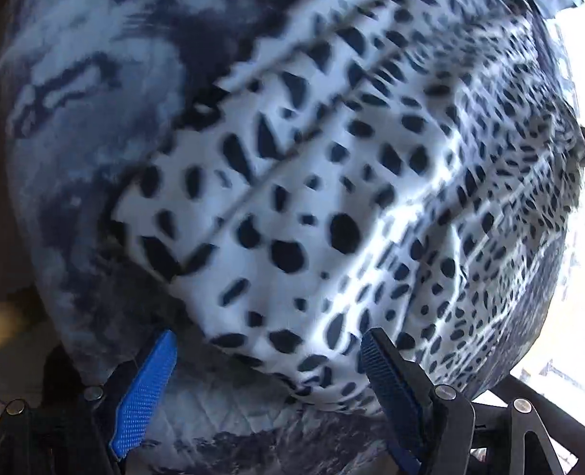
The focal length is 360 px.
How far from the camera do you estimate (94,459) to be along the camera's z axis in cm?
4.5

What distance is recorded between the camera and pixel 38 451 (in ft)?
0.145

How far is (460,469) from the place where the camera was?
0.045 m

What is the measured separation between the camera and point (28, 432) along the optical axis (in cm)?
4.6

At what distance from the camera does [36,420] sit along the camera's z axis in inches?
2.05

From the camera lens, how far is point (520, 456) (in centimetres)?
4.6

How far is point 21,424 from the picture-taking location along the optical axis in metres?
0.047

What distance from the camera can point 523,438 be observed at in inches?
1.99

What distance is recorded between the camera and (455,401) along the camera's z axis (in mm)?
66
